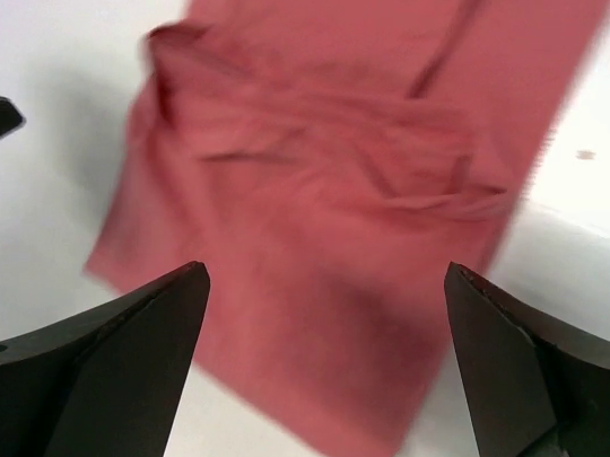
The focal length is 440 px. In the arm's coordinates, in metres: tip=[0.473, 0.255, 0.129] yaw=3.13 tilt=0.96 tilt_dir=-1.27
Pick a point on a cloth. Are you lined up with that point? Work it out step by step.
Cloth: pixel (342, 112)
Spot straight below the gripper: (406, 252)
Offset right in the picture ≈ -0.037 m
Offset up in the picture ≈ 0.081 m
Picture right, in the arm's axes = (cos(yaw), sin(yaw)) = (cos(3.13), sin(3.13)) = (-1.000, 0.012)
Picture up, in the arm's axes = (-sin(yaw), cos(yaw)) = (-0.012, -1.000)
Move = offset right · picture right + offset up · picture up = -0.037 · (-1.000, 0.012) + 0.081 · (-0.012, -1.000) = (0.036, -0.081) m
New position = tip + move = (0.473, 0.255) + (0.036, -0.081) = (0.509, 0.174) m
Distance to move = √(0.036² + (-0.081)²) = 0.089 m
Lined up (within 0.02 m)? 0.089 ≥ 0.02, so no
